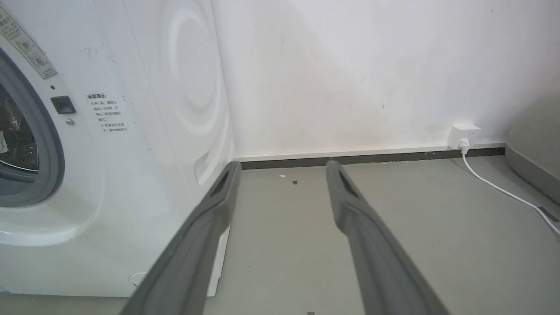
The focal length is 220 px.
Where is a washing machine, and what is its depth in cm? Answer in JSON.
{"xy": [117, 148], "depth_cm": 26.6}
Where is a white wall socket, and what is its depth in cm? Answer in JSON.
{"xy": [463, 130], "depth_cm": 81.8}
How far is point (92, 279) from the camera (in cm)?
44.3
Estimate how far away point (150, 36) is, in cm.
28.1
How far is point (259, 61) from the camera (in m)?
0.700
